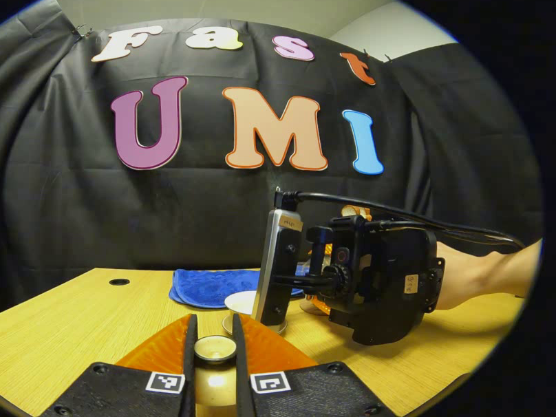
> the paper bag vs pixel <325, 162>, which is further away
no paper bag visible
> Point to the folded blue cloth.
<209, 286>
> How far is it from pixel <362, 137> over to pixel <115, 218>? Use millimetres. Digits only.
925
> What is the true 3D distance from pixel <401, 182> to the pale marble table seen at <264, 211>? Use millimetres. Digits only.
not found
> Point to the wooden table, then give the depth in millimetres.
<65, 326>, 152 millimetres
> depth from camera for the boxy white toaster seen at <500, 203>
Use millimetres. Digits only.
not found
